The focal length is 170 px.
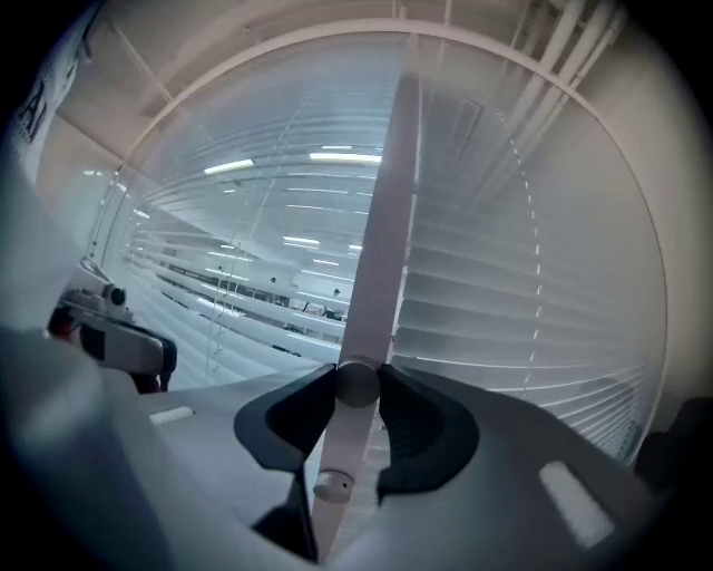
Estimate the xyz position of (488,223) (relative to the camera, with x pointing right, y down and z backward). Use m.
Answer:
(0.129, -0.058, -0.137)

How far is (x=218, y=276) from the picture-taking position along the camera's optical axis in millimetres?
172

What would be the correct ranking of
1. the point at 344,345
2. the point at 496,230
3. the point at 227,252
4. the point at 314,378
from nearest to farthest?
the point at 314,378 → the point at 344,345 → the point at 496,230 → the point at 227,252

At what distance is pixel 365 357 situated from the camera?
0.343ft

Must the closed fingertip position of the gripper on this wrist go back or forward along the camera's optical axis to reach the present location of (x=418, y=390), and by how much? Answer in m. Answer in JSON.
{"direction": "back", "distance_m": 0.040}

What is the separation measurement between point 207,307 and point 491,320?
1.002 feet

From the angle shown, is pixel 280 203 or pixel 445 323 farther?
pixel 280 203

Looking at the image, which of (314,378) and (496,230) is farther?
(496,230)

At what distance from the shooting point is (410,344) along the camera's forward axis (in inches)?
5.10

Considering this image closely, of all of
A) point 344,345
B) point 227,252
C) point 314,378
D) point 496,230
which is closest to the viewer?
point 314,378

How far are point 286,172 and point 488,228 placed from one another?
0.239 metres

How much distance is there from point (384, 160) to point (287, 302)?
0.508 ft

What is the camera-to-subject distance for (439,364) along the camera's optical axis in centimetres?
12.3

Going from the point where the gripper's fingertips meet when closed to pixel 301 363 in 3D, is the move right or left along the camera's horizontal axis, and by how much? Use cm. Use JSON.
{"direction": "left", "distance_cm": 4.5}

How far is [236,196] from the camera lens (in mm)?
188

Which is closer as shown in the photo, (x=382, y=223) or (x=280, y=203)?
(x=382, y=223)

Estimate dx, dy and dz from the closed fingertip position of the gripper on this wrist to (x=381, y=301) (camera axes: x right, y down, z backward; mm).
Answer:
(22, -41, -1)

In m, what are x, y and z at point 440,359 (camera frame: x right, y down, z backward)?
(0.068, 0.064, -0.124)

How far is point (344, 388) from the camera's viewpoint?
0.319 feet

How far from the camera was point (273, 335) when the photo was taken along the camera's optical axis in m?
0.151

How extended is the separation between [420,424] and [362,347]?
0.184 feet

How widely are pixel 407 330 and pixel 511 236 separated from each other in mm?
143

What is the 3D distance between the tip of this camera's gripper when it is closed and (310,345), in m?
0.054

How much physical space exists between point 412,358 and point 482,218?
0.488 ft

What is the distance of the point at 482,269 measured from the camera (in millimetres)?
132

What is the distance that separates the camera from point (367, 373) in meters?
0.098

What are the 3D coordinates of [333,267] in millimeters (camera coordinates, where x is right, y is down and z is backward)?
(-24, -15, -163)
